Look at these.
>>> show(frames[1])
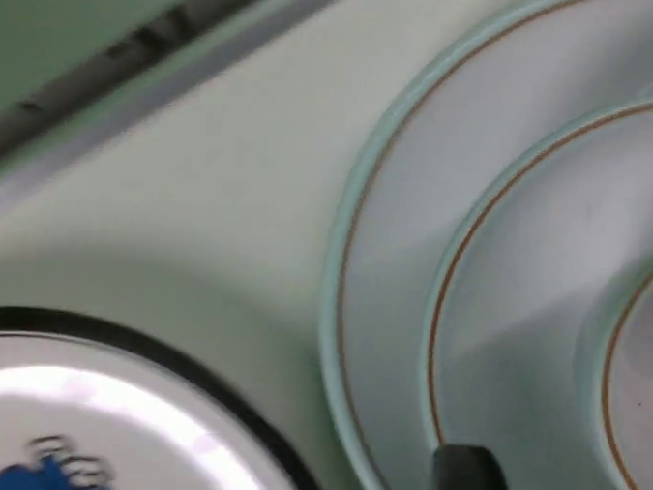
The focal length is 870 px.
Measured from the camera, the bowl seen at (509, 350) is 23.7 cm away.
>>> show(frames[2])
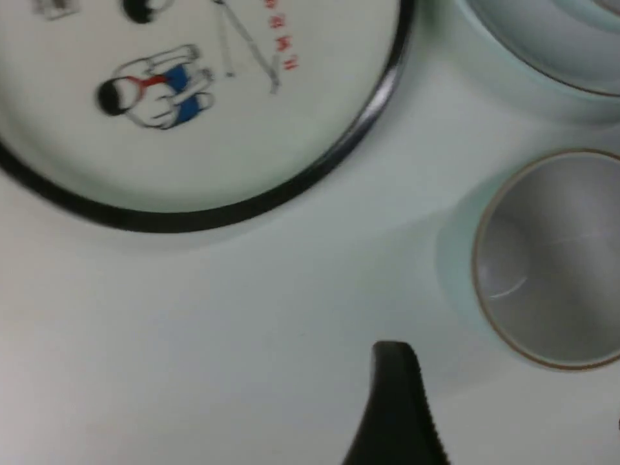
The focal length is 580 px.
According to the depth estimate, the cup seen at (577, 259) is 24.0 cm from the camera.
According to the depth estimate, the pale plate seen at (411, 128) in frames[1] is 23.0 cm from the camera.
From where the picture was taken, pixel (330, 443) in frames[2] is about 25.3 cm away.
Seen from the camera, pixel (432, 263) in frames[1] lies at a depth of 23.8 cm.
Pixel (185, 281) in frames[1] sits 24.9 cm from the camera.
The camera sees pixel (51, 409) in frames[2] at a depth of 23.8 cm.
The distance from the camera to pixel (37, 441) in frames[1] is 24.3 cm.
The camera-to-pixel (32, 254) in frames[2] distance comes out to 24.1 cm.
